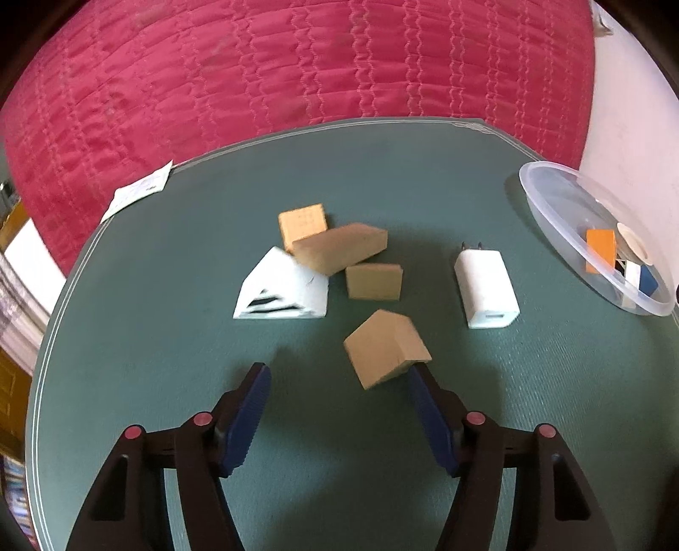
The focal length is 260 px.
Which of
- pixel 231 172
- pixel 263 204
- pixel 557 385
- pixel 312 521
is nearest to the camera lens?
pixel 312 521

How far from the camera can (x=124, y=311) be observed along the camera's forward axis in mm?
168

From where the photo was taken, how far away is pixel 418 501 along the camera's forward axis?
0.283ft

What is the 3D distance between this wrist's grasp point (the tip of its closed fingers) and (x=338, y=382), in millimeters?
9

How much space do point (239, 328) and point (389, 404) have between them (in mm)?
97

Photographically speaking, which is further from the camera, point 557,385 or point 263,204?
point 263,204

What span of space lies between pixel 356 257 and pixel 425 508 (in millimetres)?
140

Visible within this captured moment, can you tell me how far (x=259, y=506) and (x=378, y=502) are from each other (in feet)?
0.18

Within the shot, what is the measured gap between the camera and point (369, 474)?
97mm

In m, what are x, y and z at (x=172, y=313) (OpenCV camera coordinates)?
(-0.122, 0.012, 0.162)

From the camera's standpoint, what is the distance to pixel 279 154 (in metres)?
0.32

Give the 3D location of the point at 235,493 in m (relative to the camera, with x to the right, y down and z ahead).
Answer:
(-0.051, 0.094, 0.092)

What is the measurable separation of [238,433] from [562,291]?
21.9 centimetres

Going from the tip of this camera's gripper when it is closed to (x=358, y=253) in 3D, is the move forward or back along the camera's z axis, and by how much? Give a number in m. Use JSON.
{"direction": "forward", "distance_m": 0.024}

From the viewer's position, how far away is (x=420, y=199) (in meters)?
0.22

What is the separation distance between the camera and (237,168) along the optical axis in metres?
0.31

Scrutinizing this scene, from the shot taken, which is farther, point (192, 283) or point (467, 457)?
point (192, 283)

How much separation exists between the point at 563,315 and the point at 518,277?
0.04 meters

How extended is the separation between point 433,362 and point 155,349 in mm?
176

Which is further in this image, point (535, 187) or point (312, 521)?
point (535, 187)

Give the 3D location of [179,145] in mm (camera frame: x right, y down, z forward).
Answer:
(-309, -291, 367)

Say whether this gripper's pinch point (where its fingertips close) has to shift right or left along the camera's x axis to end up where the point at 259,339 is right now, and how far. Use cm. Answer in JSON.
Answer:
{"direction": "left", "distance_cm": 4.7}

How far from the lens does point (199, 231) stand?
0.22m

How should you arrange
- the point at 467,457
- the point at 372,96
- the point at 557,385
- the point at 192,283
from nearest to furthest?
the point at 467,457, the point at 557,385, the point at 192,283, the point at 372,96

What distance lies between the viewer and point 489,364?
0.403ft

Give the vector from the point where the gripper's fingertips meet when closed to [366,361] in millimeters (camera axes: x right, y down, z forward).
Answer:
(13, -3, -6)

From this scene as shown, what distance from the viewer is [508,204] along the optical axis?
213mm
